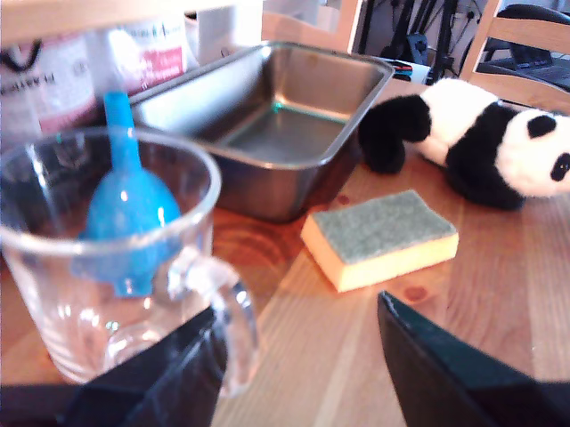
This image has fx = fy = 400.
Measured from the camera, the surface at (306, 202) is 292 millimeters away.
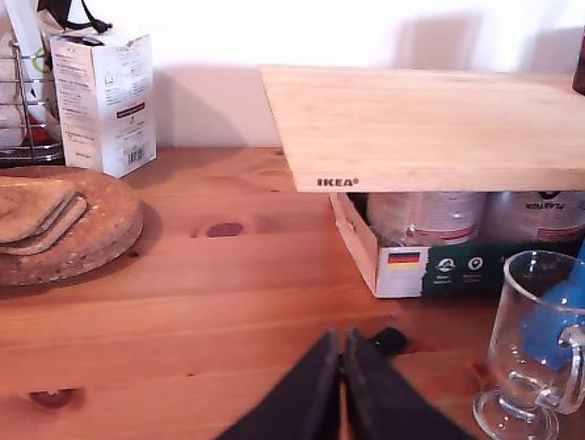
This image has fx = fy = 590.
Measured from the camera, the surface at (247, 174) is 733 millimeters away.
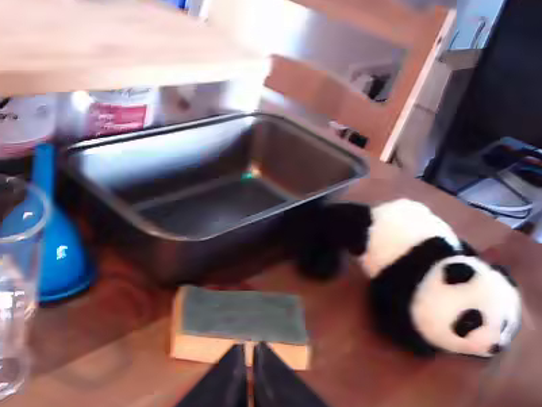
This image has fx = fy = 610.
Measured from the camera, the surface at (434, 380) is 443 millimeters away.
